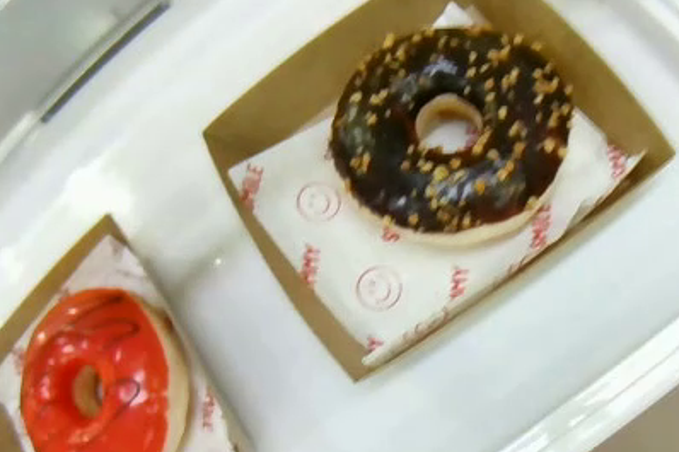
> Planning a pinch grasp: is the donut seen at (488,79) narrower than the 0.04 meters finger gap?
no
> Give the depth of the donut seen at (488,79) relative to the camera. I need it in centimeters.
21.9 centimeters.
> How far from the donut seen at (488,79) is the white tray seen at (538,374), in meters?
Just about 0.114 meters.
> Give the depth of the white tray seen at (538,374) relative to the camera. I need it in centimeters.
Around 23.6 centimeters.
